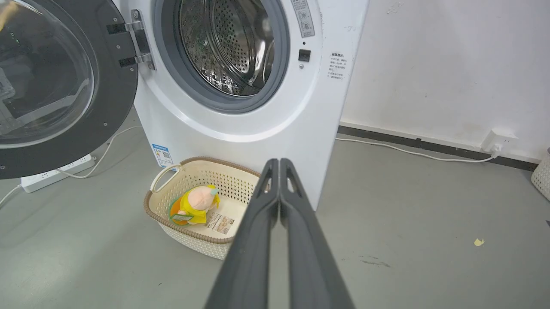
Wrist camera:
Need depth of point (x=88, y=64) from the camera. The scene depth at point (x=88, y=64) is 416 mm.
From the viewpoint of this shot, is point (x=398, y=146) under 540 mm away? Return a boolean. False
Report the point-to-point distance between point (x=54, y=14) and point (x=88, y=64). The distance of point (x=54, y=14) from point (x=88, y=64) is about 95 mm.
